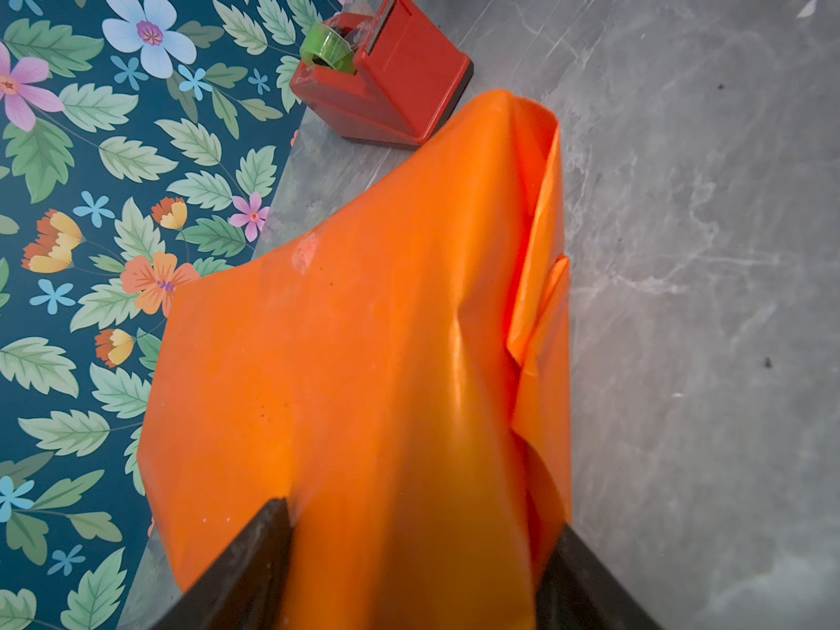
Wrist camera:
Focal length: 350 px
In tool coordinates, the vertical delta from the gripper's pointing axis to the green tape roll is 5.4 inches up.
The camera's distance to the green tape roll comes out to 10.0 inches.
